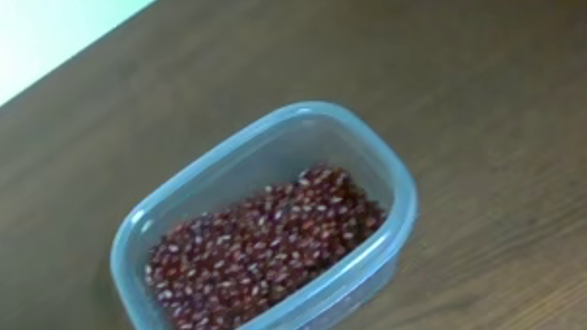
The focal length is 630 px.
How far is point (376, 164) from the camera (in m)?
0.328
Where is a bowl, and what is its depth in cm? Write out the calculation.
Location: (310, 132)
Edges: (203, 155), (327, 329)
Span in pixels = √((327 - 203)² + (329 - 155)²) = 214 px
True span ≈ 12.2 cm
Depth = focal length · true span / span in pixels = 630 · 12.2 / 214 = 35.9 cm
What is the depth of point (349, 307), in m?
0.349
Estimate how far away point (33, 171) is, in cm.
54.0
